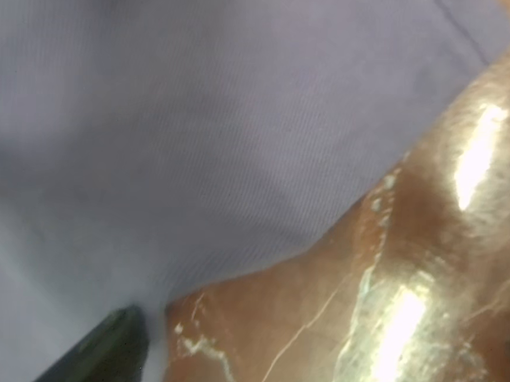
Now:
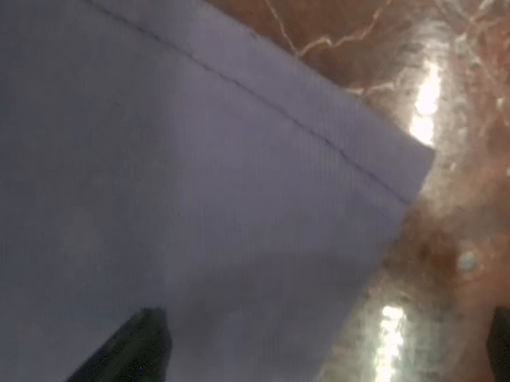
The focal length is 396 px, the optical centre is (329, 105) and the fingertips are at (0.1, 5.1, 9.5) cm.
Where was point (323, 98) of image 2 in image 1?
out of view
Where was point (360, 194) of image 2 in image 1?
[450, 45]
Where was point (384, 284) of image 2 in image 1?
[458, 127]
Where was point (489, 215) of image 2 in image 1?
out of view
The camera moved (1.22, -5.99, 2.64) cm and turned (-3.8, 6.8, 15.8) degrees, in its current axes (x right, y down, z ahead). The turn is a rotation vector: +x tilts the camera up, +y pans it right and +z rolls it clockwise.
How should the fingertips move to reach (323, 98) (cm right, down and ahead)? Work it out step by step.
Same point in image 1: out of view, so can't triangulate
Depth by eye: about 10.6 cm
Right of the camera = (x - centre x) * depth / focal length = (323 - 329) * 10.6 / 396 = -0.2 cm
Down from the camera = (y - centre y) * depth / focal length = (98 - 105) * 10.6 / 396 = -0.2 cm
From the fingertips = (right, down, depth) - fingertips = (-0.2, -0.2, 10.6) - (0.1, 5.1, 9.5) = (-0.3, -5.3, 1.1) cm
If I closed now, would that point be between the fingertips? no
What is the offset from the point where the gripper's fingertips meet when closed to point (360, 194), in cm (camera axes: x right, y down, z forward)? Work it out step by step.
Same point in image 1: (450, 45)
Lens distortion: small
Without the rotation = (450, 45) rotated by (3.8, -6.8, -15.8) degrees = (378, -4)
Shift in y = -4 - 194 = -198 px
Pixels from centre = -4 - 105 = -109 px
Depth = (focal length * move down - pixels from centre * move ahead) / shift = (396 * (-5.99) - (-109) * 2.64) / (-198) = (-2372.04 - (-287.76)) / (-198) = -2084.28 / (-198) = 10.5 cm
Right of the camera: about 0.8 cm
Down from the camera: about 2.2 cm
From the fingertips = (right, down, depth) - fingertips = (0.8, 2.2, 10.5) - (0.1, 5.1, 9.5) = (0.7, -2.9, 1.0) cm
If I closed now, would that point be between the fingertips? no
